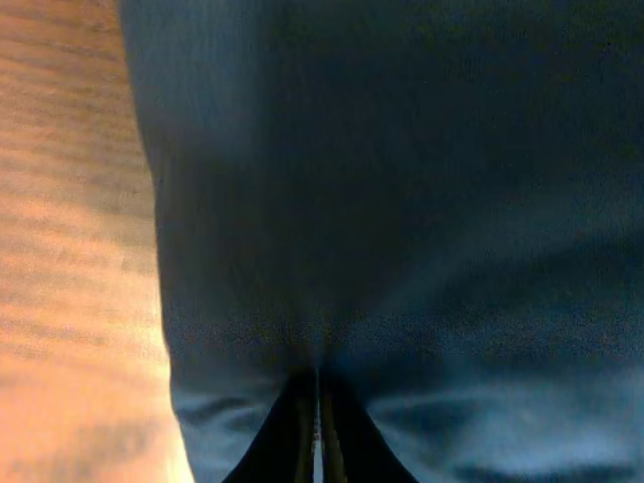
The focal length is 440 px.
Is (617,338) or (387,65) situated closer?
(387,65)

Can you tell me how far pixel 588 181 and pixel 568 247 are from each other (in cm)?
1.7

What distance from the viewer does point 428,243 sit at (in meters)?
0.108

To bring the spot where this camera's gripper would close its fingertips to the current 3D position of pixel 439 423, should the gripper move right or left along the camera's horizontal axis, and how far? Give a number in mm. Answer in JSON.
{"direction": "right", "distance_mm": 36}

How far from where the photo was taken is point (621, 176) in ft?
0.345

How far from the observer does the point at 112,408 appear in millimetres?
120

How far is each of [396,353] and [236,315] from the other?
0.143ft

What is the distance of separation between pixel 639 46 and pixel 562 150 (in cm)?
2.6

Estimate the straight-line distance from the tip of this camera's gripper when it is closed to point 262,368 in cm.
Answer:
2.5

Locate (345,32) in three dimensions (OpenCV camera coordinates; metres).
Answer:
(0.005, -0.045, 0.093)

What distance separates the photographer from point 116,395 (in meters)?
0.118

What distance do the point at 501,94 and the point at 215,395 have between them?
104 millimetres

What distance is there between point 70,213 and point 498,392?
121mm

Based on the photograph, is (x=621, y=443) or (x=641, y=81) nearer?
(x=641, y=81)

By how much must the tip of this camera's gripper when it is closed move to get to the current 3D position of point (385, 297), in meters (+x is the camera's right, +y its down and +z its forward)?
(0.018, -0.020, 0.017)

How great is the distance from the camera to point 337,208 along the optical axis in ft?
0.341

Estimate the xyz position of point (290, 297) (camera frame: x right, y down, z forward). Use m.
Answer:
(-0.008, 0.014, 0.110)

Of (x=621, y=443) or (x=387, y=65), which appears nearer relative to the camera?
(x=387, y=65)

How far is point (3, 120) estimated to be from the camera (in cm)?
9.4

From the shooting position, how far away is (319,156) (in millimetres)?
100

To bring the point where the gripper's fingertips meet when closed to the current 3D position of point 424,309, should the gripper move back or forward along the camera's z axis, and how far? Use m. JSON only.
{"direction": "forward", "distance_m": 0.018}

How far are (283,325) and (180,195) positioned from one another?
4.1cm

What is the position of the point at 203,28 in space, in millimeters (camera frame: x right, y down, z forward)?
(-25, -45, 91)

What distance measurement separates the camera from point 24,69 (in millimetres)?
91

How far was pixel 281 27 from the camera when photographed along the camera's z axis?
91mm
